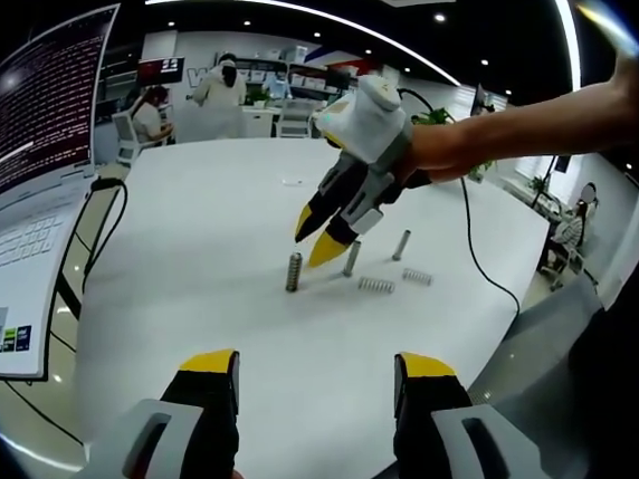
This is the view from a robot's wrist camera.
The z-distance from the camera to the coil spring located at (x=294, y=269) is 28.4 cm.
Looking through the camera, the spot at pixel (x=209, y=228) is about 39.2 cm away.
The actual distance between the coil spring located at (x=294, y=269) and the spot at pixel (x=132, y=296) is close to 22.8 cm.
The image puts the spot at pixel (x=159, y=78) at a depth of 198.6 cm.
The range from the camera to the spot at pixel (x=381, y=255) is 41.0 cm.
